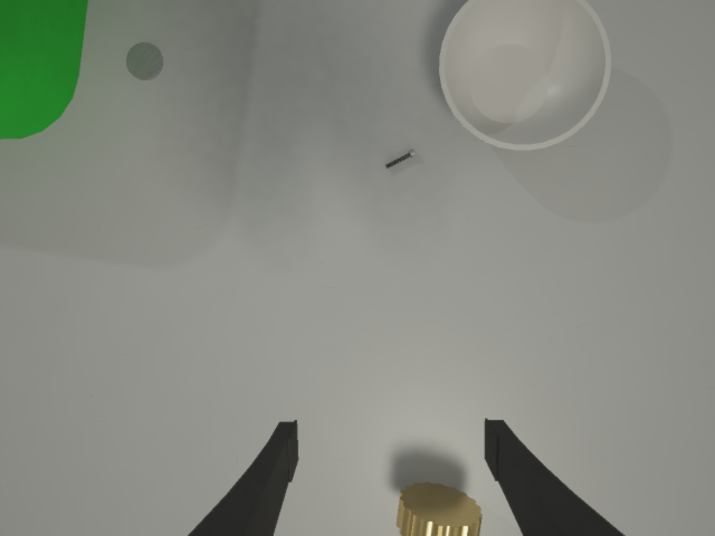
- How far apart are the bolt near (401, 159) and the bowl near (524, 69) in real space, point to point, in cm?
- around 9.0 centimeters
- Report the depth value at the bolt near (401, 159). Report lengths in cm.
- around 28.9 centimeters
- Let me know the depth of the coin near (144, 61). Report lengths in cm.
- around 29.3 centimeters
- Distance from the coin near (144, 61) to the spot at (321, 335), in cm?
- around 20.3 centimeters
- From the spot at (159, 340), how far is the spot at (255, 259), in cm?
- around 8.1 centimeters
- What's the as-the-crow-flies distance from the spot at (10, 321) to the spot at (628, 522), in cm?
- around 41.4 centimeters
- Would you say the bowl near (524, 69) sits under 20 centimeters away from the camera?
- no
